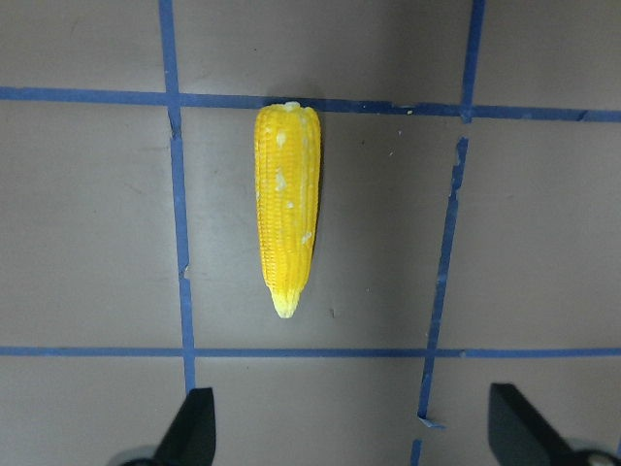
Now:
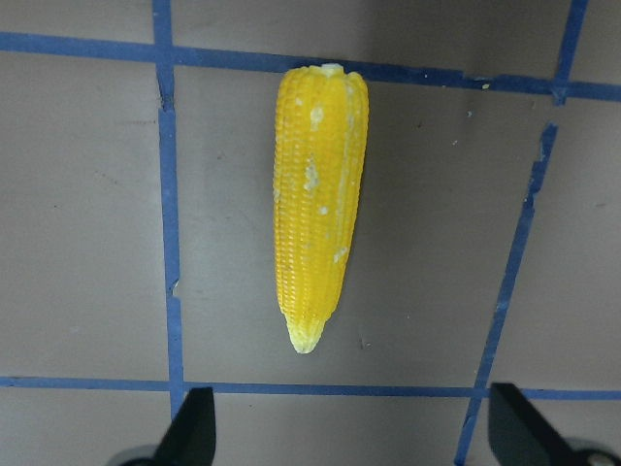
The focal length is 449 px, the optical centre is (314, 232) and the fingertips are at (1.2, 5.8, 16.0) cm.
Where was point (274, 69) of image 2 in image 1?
[253, 106]
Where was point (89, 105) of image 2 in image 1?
[120, 137]
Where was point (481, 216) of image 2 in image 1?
[417, 208]
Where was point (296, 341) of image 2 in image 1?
[278, 308]
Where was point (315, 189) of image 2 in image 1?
[283, 190]
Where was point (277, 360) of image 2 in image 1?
[266, 327]
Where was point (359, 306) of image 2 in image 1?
[329, 281]
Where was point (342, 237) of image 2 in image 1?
[306, 225]
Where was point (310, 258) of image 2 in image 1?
[284, 241]
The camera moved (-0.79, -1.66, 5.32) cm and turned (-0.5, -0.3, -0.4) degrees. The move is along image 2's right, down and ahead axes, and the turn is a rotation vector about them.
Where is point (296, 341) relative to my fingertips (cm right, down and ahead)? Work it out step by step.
In image 1: (278, 308)
Lens distortion: small
Without the rotation = (278, 308) rotated by (0.5, 0.3, 0.4) degrees = (280, 304)
Disparity in y = 304 - 341 = -37 px
Pixels from centre = 304 - 232 = 72 px
Depth = (focal length * move down - pixels from centre * move ahead) / disparity = (449 * (-1.66) - 72 * 5.32) / (-37) = (-745.34 - 383.04) / (-37) = -1128.38 / (-37) = 30.5 cm
Right of the camera = (x - centre x) * depth / focal length = (296 - 314) * 30.5 / 449 = -1.2 cm
Down from the camera = (y - centre y) * depth / focal length = (341 - 232) * 30.5 / 449 = 7.4 cm
From the fingertips = (right, down, depth) - fingertips = (-1.2, 7.4, 30.5) - (1.2, 5.8, 16.0) = (-2.4, 1.6, 14.5) cm
Between the fingers? no
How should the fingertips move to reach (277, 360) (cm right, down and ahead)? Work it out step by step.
In image 1: (266, 327)
Lens distortion: small
Without the rotation = (266, 327) rotated by (0.5, 0.3, 0.4) degrees = (268, 323)
Disparity in y = 323 - 360 = -37 px
Pixels from centre = 323 - 232 = 91 px
Depth = (focal length * move down - pixels from centre * move ahead) / disparity = (449 * (-1.66) - 91 * 5.32) / (-37) = (-745.34 - 484.12) / (-37) = -1229.46 / (-37) = 33.2 cm
Right of the camera = (x - centre x) * depth / focal length = (277 - 314) * 33.2 / 449 = -2.7 cm
Down from the camera = (y - centre y) * depth / focal length = (360 - 232) * 33.2 / 449 = 9.5 cm
From the fingertips = (right, down, depth) - fingertips = (-2.7, 9.5, 33.2) - (1.2, 5.8, 16.0) = (-3.9, 3.7, 17.2) cm
Between the fingers? no
